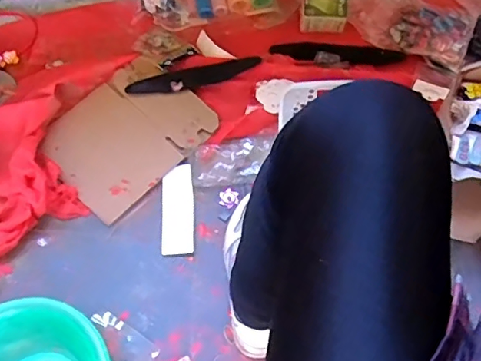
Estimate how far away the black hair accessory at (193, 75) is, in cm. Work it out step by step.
Edges: (125, 90), (259, 64)
Real size ~ 24.1 cm
Size in the image = sqrt((259 - 125)**2 + (90 - 64)**2) = 136 px
Focal length ~ 510 px
Distance = focal length * real size / size in the image = 510 * 24.1 / 136 = 90.4 cm
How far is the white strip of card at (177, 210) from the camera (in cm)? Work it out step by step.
Edges: (178, 165), (177, 255)
Real size ~ 14.4 cm
Size in the image = sqrt((178 - 177)**2 + (255 - 165)**2) = 90 px
Distance = focal length * real size / size in the image = 510 * 14.4 / 90 = 81.6 cm
